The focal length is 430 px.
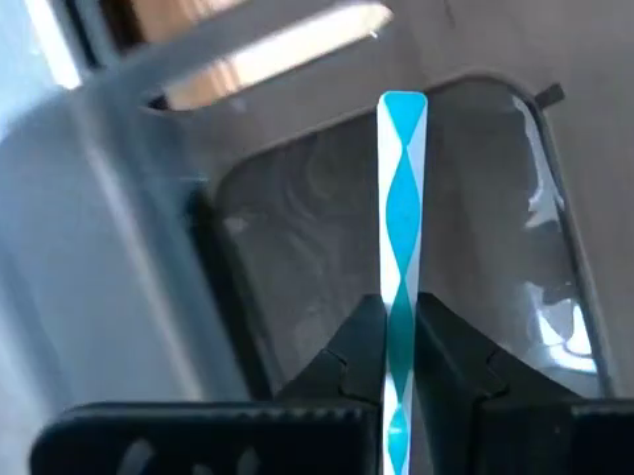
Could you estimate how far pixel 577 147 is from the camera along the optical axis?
12.3cm

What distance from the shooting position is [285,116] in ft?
0.50

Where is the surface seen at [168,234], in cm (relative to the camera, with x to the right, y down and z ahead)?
(-5.8, -0.1, 17.7)

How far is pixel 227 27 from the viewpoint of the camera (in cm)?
15.4

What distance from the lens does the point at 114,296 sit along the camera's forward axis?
19.2cm

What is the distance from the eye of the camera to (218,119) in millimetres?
161

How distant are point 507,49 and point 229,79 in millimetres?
95

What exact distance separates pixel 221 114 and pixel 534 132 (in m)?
0.11

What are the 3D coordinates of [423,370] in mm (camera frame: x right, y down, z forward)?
(21, 26, 82)

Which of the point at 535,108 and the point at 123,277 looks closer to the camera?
the point at 535,108

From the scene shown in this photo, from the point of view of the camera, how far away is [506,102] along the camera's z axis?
0.13m

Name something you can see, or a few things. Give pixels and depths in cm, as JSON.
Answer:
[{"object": "light-blue spoon handle", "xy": [400, 198], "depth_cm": 8.0}]

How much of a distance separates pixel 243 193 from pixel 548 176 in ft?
0.35

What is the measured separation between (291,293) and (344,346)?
0.09 meters

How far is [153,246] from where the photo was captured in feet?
0.59

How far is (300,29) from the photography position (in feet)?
0.48

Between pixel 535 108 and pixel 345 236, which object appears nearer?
pixel 535 108

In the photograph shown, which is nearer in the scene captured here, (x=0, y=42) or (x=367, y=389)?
(x=367, y=389)
